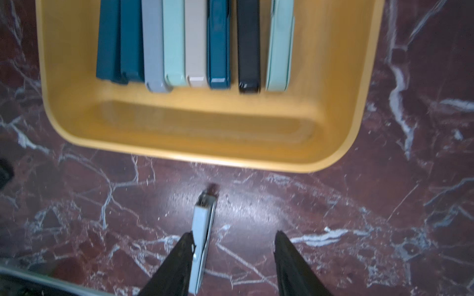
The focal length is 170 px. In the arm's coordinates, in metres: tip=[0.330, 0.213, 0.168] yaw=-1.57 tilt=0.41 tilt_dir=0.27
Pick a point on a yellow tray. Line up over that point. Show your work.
Yellow tray: pixel (293, 131)
Spot straight below the gripper: (246, 174)
Error right in the image: about 0.066 m
Error up in the image: about 0.061 m
Image right, in the arm's axes = (cos(yaw), sin(yaw)) = (cos(-1.57), sin(-1.57)) = (0.001, -1.000)
Image up, in the arm's axes = (-sin(yaw), cos(yaw)) = (1.000, 0.001)
Move = error right * image right + error up * image up = 0.066 * (0.001, -1.000) + 0.061 * (1.000, 0.001) = (0.061, -0.066) m
Goal = tip + move = (0.330, 0.213) + (0.061, -0.066) = (0.391, 0.147) m
Length of the move = sqrt(0.061^2 + (-0.066)^2) = 0.090 m
Lined up before the move (within 0.02 m)? 0.090 >= 0.02, so no
